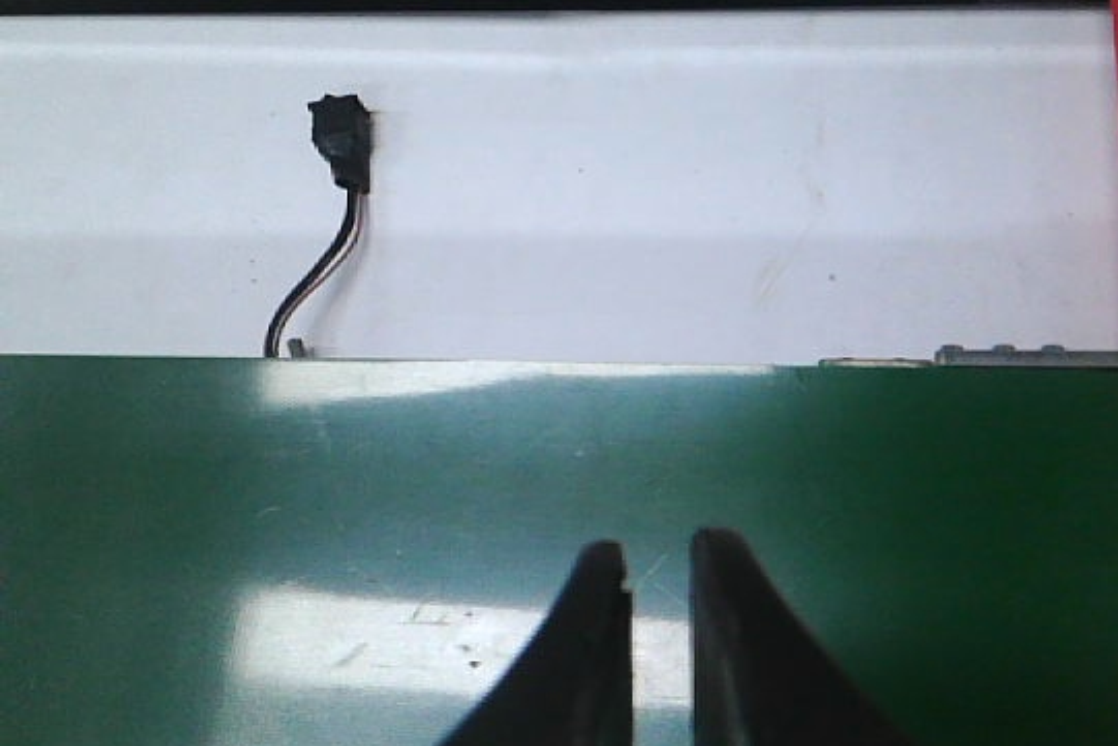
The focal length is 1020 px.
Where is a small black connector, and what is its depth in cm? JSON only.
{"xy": [342, 122], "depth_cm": 40.4}
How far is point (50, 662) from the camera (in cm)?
29.4
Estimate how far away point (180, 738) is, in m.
0.283
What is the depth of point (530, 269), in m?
0.389
